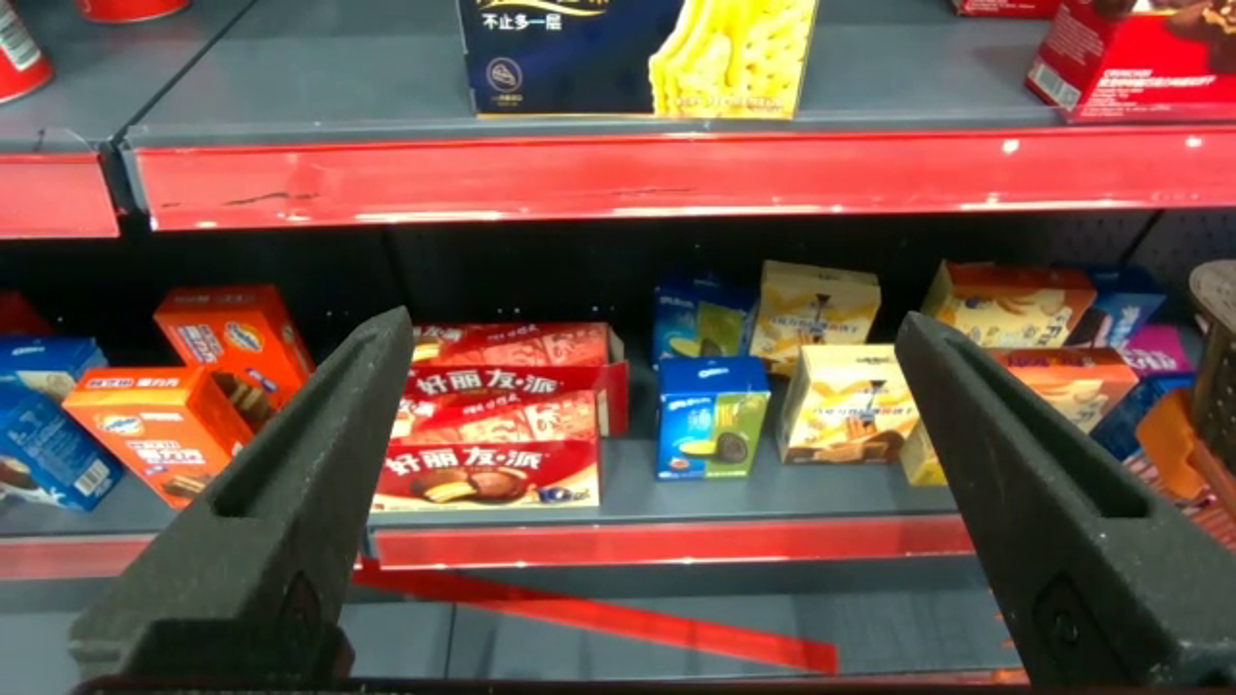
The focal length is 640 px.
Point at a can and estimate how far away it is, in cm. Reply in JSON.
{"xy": [24, 83], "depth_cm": 34.1}
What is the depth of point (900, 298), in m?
0.78
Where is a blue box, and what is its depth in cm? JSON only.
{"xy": [715, 387], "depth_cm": 56.9}
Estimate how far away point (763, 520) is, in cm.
63.5
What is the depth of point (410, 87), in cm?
34.7
